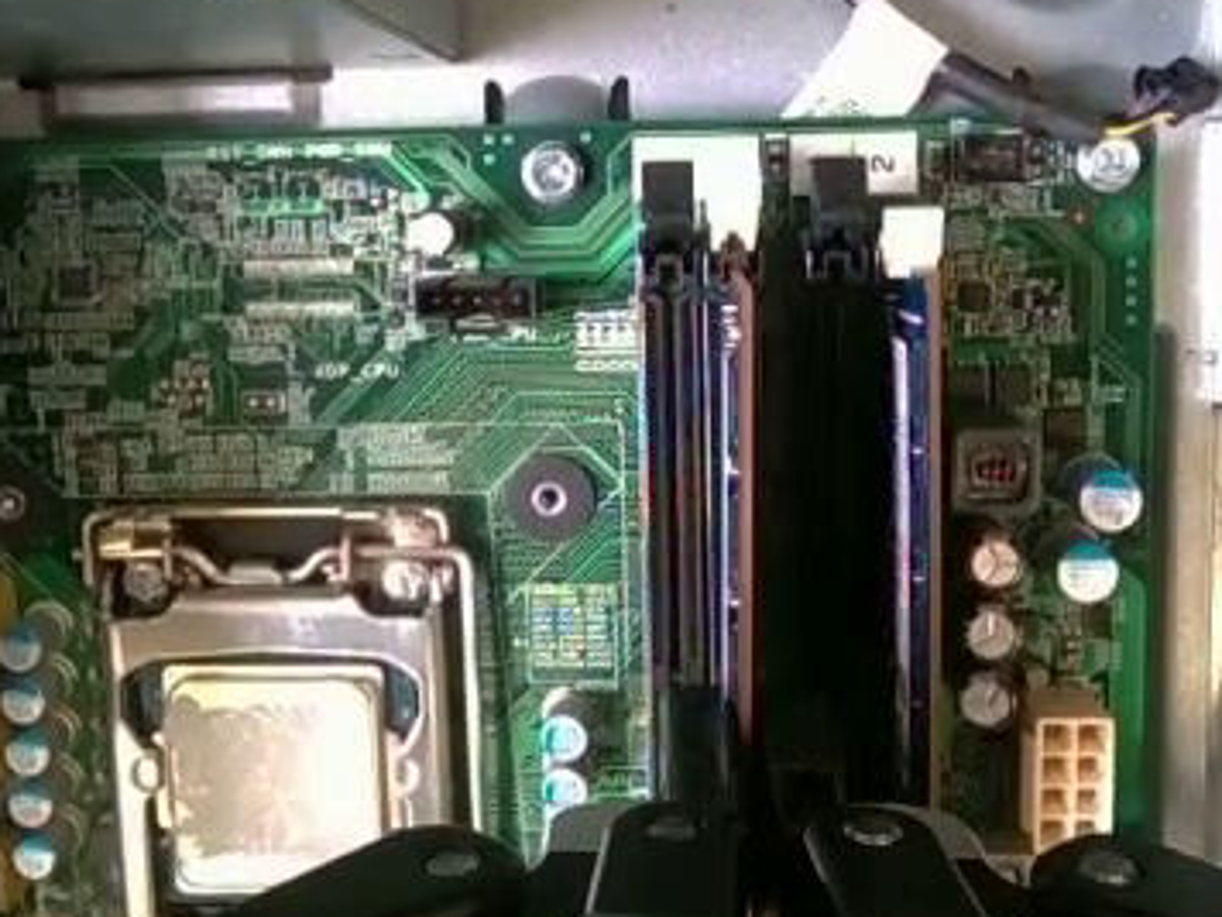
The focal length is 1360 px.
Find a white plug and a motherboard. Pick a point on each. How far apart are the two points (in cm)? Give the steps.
White plug: pixel (1069, 760), depth ~ 17.3 cm
Motherboard: pixel (324, 345), depth ~ 18.2 cm
Difference in the image plane ~ 11.1 cm
Depth difference = 18.2 - 17.3 = 0.9 cm
Total distance = sqrt(difference in the image plane**2 + depth difference**2) = sqrt(11.1**2 + 0.9**2) = 11.1 cm
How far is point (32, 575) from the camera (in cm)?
18.7
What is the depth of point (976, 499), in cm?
17.4
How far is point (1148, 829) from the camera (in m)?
0.190
